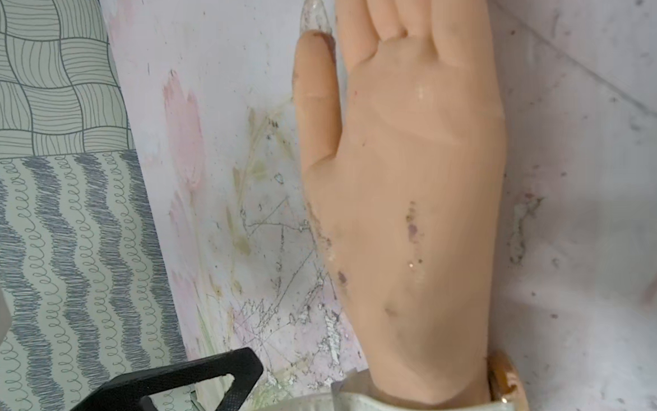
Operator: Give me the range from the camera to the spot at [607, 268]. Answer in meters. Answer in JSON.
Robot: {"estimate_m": 0.097}
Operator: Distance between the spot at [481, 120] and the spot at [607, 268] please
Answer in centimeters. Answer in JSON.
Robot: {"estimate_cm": 5.4}
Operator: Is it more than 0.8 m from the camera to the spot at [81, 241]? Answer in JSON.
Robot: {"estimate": false}
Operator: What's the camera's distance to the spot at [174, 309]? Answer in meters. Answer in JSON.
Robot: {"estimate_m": 0.660}
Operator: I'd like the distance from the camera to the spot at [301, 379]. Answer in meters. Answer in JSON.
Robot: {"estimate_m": 0.281}
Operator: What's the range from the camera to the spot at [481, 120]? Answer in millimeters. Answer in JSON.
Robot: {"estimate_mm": 94}
